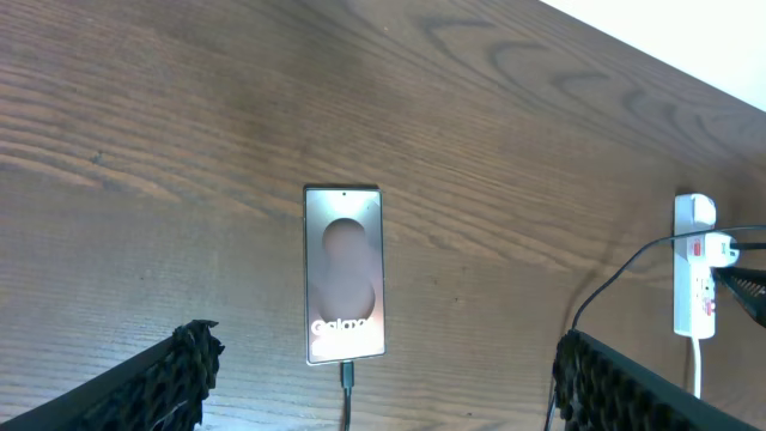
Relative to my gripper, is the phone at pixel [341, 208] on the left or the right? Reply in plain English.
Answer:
I'd say left.
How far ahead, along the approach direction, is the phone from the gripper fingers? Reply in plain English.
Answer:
Close to 270mm.
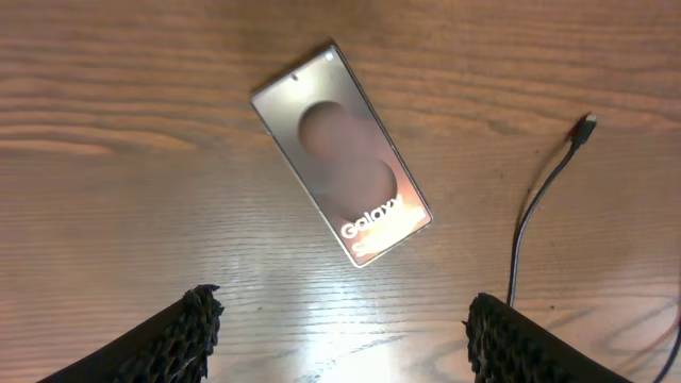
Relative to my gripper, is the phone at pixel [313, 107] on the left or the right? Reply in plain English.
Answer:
I'd say left.
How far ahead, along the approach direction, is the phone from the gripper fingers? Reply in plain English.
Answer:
Close to 194mm.
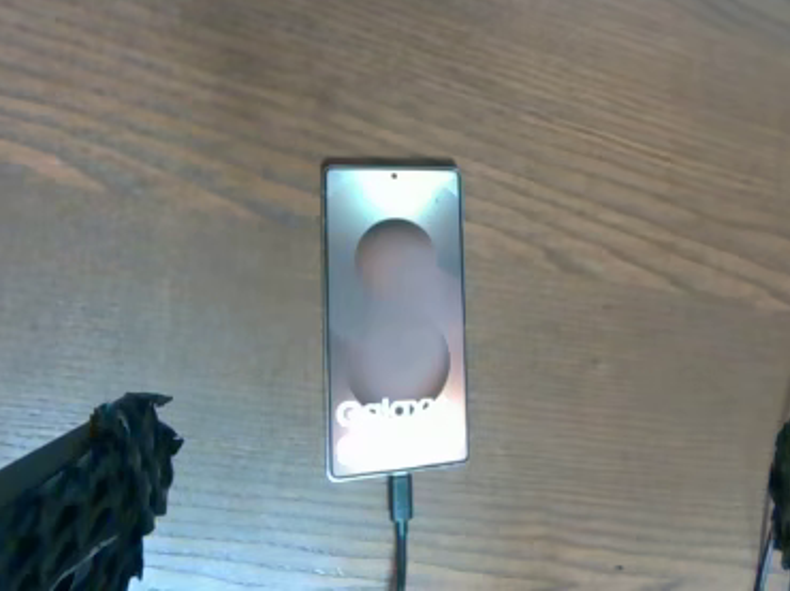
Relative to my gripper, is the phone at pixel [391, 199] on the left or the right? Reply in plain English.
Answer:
I'd say left.
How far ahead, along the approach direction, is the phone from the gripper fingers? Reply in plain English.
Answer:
Close to 270mm.
